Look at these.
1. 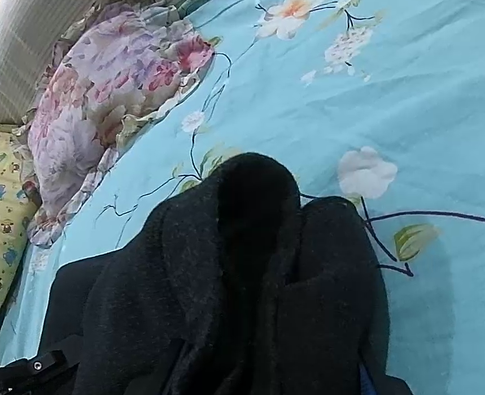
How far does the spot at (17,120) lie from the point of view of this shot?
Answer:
~660mm
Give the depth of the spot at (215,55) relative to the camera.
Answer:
~429mm
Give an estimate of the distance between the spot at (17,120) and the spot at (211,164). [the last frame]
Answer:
~642mm
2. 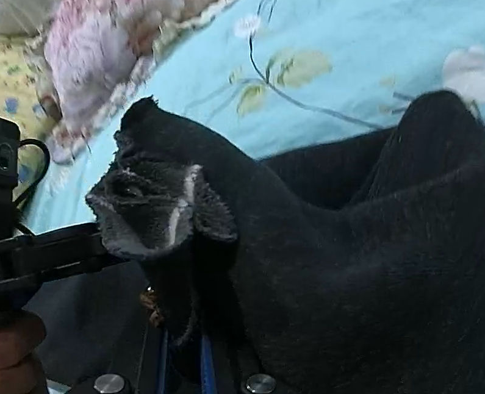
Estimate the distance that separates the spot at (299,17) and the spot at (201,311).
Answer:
~243mm
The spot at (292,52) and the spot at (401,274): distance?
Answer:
~193mm
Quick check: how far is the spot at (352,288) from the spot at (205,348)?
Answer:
~43mm
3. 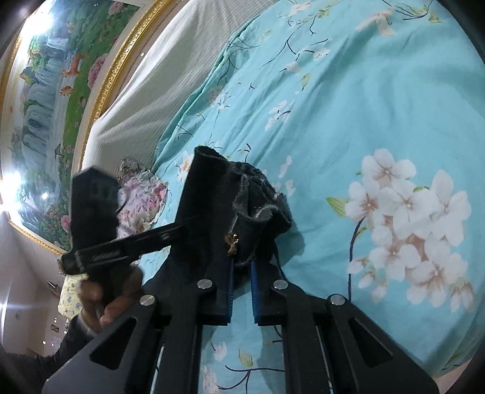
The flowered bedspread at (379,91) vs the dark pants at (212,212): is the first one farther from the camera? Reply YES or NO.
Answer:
NO
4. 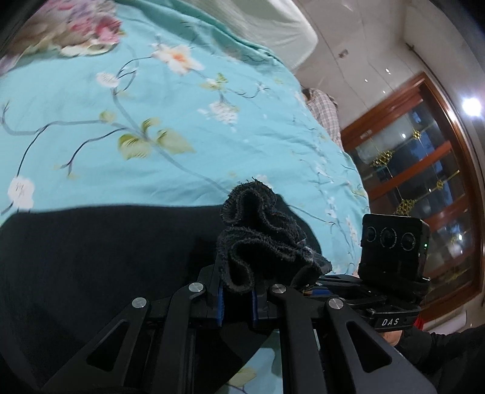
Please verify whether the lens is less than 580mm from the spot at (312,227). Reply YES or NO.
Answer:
YES
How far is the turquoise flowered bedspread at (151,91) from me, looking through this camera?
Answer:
~187mm
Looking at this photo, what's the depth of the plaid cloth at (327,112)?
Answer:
~1334mm
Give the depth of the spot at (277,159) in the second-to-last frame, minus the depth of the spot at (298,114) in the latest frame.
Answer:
-339mm
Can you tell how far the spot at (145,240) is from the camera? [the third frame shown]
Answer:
~133mm
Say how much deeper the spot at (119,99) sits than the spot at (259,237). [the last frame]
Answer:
~60mm
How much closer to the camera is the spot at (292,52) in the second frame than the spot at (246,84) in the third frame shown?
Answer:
57mm
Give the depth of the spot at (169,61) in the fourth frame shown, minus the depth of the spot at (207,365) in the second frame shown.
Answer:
150mm
